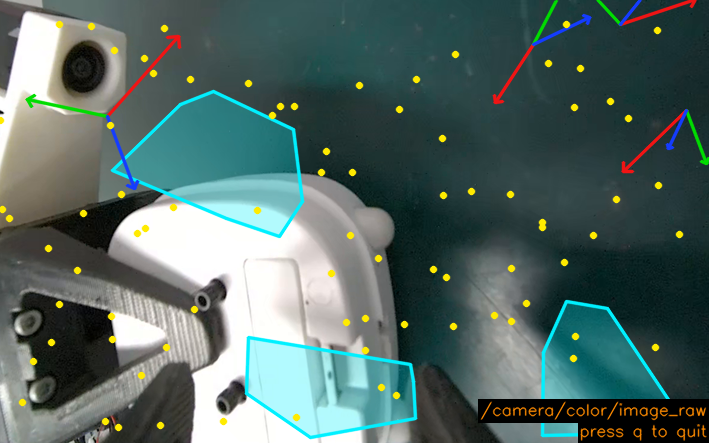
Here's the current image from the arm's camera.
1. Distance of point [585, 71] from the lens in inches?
approx. 4.0 inches
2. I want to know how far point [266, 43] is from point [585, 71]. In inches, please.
approx. 4.8 inches
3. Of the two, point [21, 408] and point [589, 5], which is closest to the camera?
point [589, 5]
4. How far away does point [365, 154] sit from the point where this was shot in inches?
approx. 5.7 inches
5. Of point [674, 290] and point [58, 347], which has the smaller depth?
point [674, 290]
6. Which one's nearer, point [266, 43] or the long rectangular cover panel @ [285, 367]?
the long rectangular cover panel @ [285, 367]
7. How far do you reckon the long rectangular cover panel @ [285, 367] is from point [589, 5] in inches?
approx. 4.4 inches
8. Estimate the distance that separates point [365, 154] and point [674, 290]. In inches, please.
approx. 3.3 inches
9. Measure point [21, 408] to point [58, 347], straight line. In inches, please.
approx. 0.8 inches
